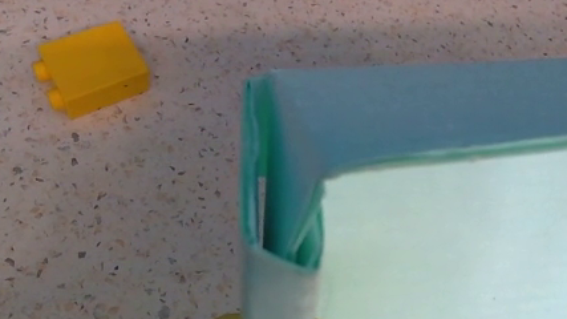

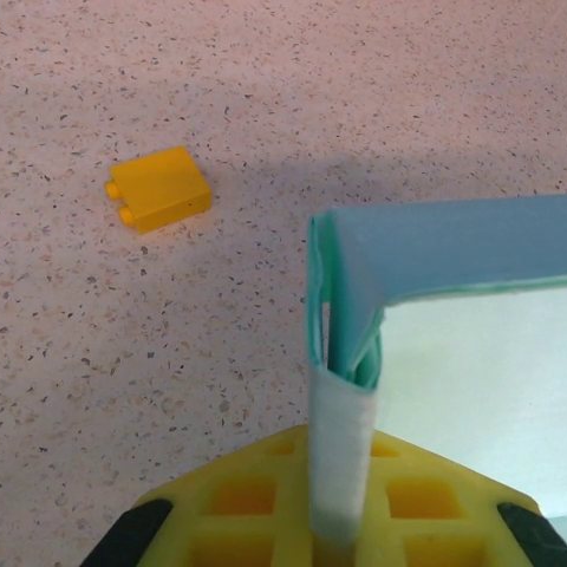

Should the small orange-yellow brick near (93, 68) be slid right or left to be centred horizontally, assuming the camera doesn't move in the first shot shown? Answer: right
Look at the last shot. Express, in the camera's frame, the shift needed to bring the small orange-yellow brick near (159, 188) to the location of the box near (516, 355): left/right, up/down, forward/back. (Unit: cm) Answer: right 11.8, down 6.0 and back 12.5
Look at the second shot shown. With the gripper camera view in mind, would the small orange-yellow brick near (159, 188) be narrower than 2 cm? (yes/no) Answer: no
